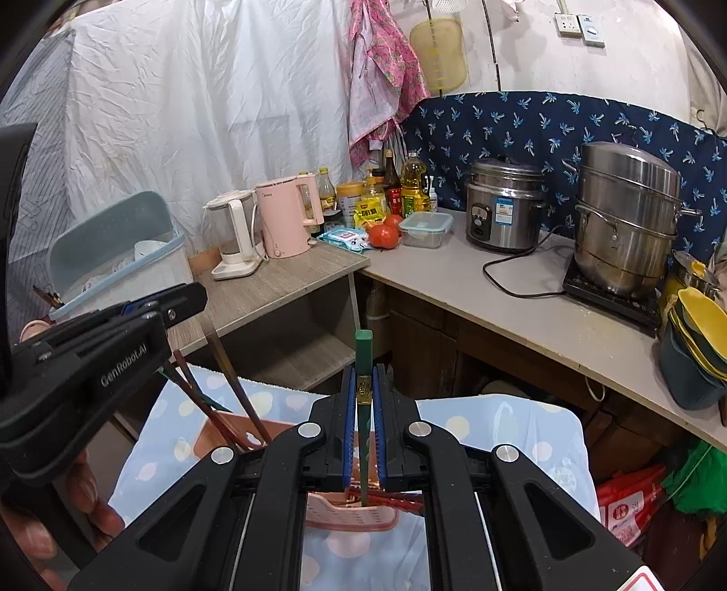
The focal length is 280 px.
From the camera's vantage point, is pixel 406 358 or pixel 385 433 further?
pixel 406 358

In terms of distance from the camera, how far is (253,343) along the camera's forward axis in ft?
3.325

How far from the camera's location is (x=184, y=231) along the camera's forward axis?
2.383 ft

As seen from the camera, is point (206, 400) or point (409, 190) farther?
point (409, 190)

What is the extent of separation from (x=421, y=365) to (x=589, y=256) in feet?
2.098

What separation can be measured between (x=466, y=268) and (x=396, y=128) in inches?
29.57

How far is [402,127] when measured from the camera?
106.0cm

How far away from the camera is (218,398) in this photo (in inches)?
16.59

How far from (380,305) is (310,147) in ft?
2.080

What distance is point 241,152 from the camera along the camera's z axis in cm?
75.5

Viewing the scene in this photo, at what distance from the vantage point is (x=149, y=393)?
47.2 centimetres

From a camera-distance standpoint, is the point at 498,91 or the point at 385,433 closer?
the point at 385,433

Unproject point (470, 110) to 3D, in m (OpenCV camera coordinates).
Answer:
(0.392, -0.734, 0.817)

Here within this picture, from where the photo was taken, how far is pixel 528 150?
0.743 m

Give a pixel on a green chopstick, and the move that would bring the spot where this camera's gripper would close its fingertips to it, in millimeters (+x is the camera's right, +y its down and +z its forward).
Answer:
[363, 364], offset (-2, -12, -13)

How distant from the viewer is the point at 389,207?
983mm

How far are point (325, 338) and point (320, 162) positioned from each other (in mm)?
657

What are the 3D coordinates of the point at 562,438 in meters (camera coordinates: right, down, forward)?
(0.268, 0.179, 0.283)
